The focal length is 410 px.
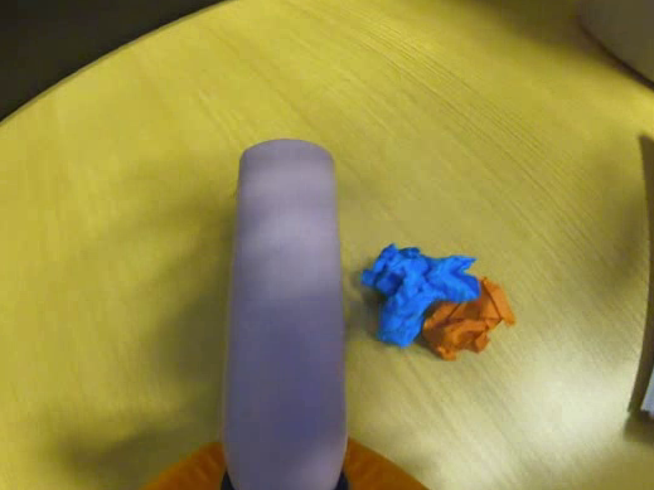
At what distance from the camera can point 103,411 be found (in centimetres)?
16.6

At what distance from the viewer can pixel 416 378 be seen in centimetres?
16.9

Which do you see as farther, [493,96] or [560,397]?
[493,96]

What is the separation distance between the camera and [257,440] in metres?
0.10

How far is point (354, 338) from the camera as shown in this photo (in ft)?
0.59

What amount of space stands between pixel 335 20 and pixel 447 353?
305 millimetres

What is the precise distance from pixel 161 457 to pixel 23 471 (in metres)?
0.10

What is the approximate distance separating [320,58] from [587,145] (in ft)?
0.66

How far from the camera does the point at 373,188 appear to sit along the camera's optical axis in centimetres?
21.4

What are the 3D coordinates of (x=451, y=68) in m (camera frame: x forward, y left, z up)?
(0.264, -0.096, 0.148)

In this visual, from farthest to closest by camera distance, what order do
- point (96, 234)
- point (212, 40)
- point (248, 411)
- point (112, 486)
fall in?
point (212, 40)
point (96, 234)
point (112, 486)
point (248, 411)

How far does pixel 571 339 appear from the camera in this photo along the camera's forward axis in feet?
0.55

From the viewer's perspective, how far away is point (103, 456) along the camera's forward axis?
0.15 metres

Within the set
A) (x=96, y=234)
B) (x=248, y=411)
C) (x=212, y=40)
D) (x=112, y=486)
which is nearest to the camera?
(x=248, y=411)

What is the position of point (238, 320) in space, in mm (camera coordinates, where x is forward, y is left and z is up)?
(115, 26, -26)

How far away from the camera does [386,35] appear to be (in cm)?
28.3

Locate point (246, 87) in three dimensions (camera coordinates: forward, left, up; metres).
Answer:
(0.262, 0.054, 0.127)

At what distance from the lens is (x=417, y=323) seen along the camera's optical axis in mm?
168

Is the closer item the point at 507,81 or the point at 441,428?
the point at 441,428

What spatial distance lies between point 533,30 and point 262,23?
25.0cm

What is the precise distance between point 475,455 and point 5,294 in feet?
0.95

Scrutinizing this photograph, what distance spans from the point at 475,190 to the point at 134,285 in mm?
193

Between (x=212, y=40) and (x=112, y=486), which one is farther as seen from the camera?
(x=212, y=40)
